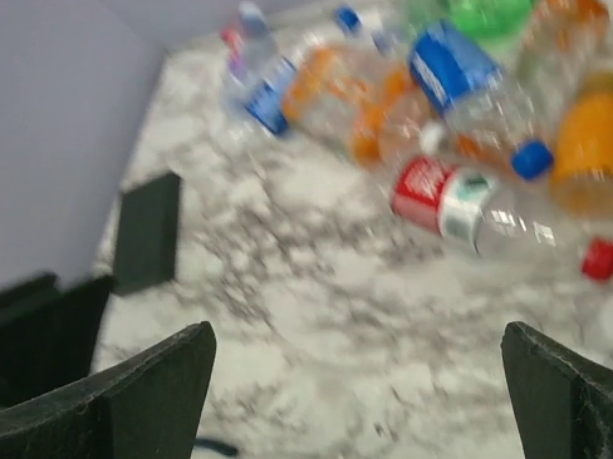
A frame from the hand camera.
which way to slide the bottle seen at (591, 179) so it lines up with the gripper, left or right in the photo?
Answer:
left
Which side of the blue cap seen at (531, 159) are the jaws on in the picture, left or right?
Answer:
left
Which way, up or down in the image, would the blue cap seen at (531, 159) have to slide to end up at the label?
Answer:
up
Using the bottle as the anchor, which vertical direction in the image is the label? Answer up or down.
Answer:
up
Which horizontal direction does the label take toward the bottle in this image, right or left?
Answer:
right
